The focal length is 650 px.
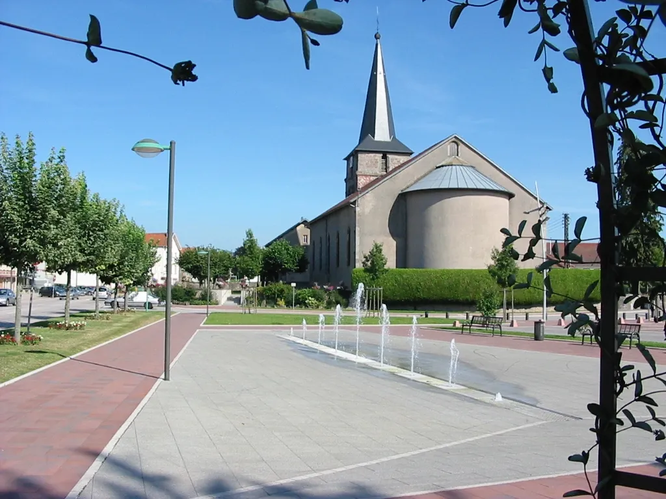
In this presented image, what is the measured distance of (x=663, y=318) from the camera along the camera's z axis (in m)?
2.40

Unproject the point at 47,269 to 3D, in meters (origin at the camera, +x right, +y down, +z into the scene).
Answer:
(-9.57, 0.67, 21.78)

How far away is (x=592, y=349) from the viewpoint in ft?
78.0

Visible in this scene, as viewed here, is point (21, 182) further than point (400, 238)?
No

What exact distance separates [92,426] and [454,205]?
166 ft

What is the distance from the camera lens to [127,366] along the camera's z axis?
15734 mm

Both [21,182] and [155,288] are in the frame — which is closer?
[21,182]

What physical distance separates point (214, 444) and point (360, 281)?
157 feet

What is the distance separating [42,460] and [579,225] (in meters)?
6.57

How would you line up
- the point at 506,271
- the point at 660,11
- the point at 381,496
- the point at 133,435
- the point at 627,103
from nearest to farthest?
the point at 660,11, the point at 627,103, the point at 381,496, the point at 133,435, the point at 506,271

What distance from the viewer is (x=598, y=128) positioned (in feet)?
6.66

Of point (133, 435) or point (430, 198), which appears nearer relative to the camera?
point (133, 435)

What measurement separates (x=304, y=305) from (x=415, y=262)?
35.3 ft

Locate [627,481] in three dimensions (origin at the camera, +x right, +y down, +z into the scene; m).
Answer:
(1.01, 0.80, 2.22)

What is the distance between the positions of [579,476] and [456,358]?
43.6 feet

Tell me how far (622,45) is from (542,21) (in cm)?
30

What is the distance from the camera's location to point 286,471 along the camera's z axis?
22.5 ft

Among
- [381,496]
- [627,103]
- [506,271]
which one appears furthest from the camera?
[506,271]

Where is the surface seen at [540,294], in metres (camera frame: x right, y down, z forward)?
(16.81, 3.66, 52.50)

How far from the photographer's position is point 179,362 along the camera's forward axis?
17.2 m

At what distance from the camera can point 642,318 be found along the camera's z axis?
48125mm

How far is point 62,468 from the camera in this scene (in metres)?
6.71

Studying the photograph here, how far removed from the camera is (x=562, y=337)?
97.0 feet
